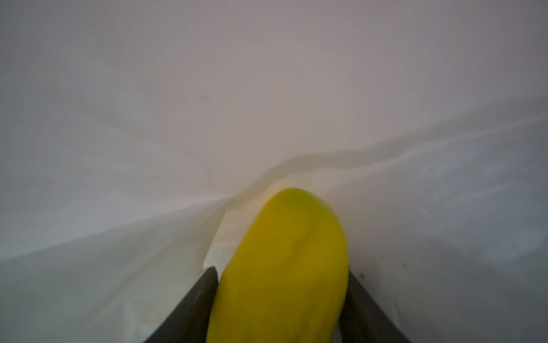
Distance of pixel column 189, row 320 relative to pixel column 346, row 295 in inches? Return JSON. Answer: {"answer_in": 2.3}
What's the camera's distance to pixel column 346, row 295 in inches? Return JSON. Answer: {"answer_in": 3.0}
From the viewpoint of this shot, is pixel column 467, row 299 under 4.6in away? Return JSON. Answer: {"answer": true}
Tell me how far into the scene pixel column 439, row 319 sits, measured from the camera. Report lengths in inches. Return JSON. Answer: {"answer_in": 2.8}
For this image, determine the depth of pixel column 479, row 241. Report lengths in inches. Return JSON. Answer: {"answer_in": 2.7}
How far away does pixel column 189, row 320 sit from the point where this was shot in inches? Return JSON. Answer: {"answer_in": 2.5}
How far is pixel column 497, row 151 from me, looking through this camera in inches? Return JSON. Answer: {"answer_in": 2.9}
